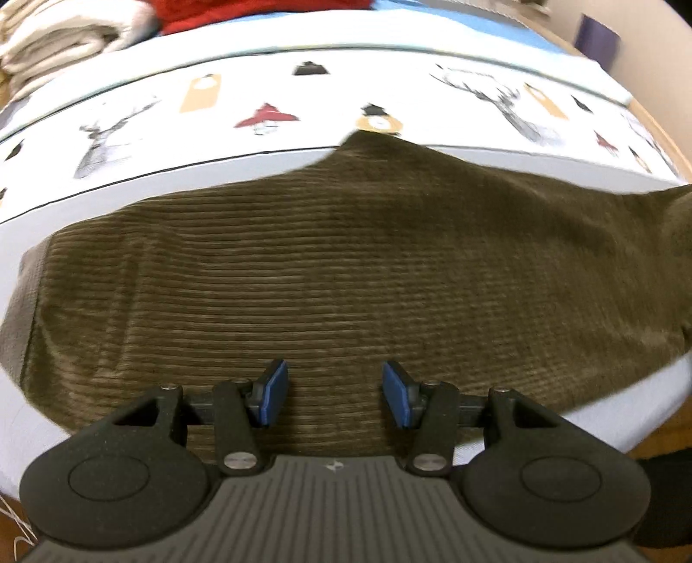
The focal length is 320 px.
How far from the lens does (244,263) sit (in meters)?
0.222

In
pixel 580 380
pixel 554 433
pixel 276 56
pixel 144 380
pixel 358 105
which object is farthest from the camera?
pixel 276 56

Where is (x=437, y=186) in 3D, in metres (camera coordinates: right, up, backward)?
(0.083, 0.085, -0.248)

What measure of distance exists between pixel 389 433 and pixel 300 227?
155mm

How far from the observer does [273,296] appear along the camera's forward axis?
0.213 meters

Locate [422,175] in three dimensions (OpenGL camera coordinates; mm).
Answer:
(71, 95, -251)

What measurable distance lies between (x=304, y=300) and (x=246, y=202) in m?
0.092

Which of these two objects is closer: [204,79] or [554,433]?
[554,433]

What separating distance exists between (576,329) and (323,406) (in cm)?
21.0

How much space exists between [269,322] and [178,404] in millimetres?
121

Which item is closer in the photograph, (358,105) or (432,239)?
(432,239)

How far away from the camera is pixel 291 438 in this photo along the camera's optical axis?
168mm

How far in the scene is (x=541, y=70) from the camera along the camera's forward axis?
0.530 meters

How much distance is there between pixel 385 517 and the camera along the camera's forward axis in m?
0.046

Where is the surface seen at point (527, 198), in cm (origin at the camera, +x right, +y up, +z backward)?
(17.3, 8.3, -24.8)

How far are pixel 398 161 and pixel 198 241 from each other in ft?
0.573

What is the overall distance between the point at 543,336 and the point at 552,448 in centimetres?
18.4

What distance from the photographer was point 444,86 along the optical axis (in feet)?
1.358

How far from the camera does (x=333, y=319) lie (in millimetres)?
209

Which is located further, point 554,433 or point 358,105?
point 358,105

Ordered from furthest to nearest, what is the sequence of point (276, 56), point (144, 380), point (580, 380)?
point (276, 56)
point (580, 380)
point (144, 380)

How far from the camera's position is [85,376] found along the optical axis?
15.7cm

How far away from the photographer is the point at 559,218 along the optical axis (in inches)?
9.88
